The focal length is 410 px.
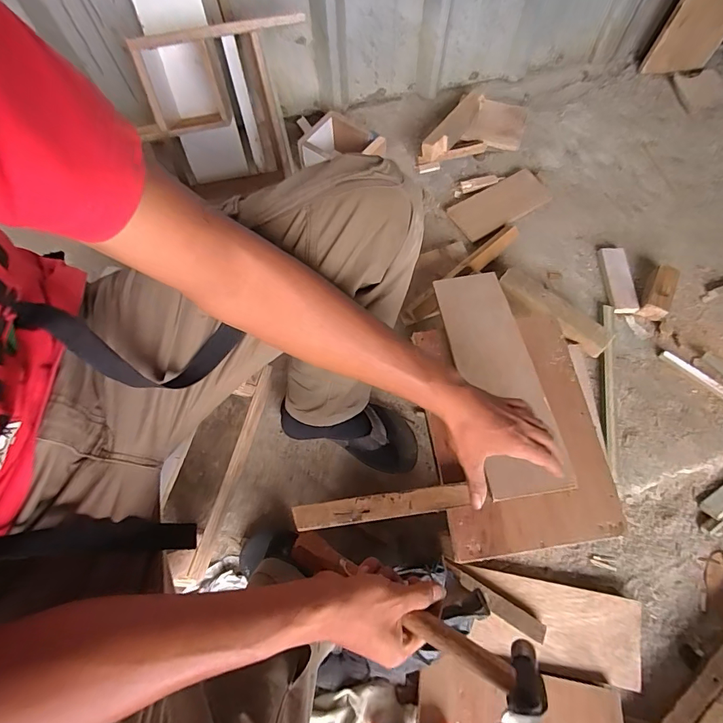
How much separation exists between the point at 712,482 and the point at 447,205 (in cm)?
76.8

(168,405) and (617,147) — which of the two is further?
(617,147)

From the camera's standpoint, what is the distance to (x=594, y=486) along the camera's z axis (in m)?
0.547

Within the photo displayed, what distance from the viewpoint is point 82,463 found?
380mm

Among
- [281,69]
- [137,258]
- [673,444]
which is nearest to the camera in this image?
[137,258]

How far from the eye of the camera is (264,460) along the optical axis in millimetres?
775

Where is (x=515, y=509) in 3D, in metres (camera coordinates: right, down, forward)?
(0.204, 0.195, 0.542)

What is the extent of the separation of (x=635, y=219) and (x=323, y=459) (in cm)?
90.0

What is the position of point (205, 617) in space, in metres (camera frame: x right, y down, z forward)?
(-0.121, 0.200, 0.319)

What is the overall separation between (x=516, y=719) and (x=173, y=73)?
108.5 centimetres

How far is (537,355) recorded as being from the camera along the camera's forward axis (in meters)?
0.612

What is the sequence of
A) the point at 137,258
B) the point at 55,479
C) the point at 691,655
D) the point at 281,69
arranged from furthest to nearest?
the point at 281,69, the point at 691,655, the point at 55,479, the point at 137,258

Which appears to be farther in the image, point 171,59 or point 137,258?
point 171,59

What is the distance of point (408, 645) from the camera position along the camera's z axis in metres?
0.364

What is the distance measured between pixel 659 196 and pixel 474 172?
0.441m

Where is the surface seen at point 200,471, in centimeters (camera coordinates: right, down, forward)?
(-30.1, 20.5, 76.9)

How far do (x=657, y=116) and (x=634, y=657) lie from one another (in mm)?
1230

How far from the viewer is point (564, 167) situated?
101.2 cm

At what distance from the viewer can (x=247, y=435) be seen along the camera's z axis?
735 mm

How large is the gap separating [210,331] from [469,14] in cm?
104.2

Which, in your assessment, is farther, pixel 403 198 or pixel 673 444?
pixel 673 444

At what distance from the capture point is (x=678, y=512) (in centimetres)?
75.2

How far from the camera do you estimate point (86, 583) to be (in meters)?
0.355
